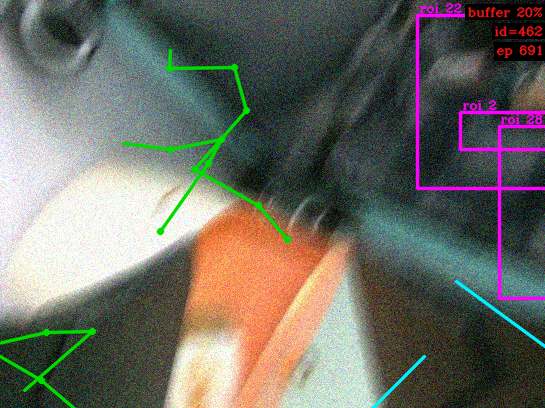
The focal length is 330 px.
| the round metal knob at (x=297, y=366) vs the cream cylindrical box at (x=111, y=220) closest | round metal knob |
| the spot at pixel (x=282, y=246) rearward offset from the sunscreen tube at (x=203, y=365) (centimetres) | 6.1 |
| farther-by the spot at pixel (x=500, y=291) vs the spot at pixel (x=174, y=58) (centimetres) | 12.6 |
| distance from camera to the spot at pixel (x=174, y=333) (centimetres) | 12.2 |
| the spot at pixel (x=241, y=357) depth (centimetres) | 25.9 |
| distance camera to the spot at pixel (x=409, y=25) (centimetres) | 53.2 |
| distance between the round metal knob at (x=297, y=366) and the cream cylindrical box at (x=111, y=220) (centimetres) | 19.3 |
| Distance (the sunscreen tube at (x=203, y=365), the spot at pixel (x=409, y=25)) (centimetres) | 56.9 |
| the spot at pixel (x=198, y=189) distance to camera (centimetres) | 31.7 |
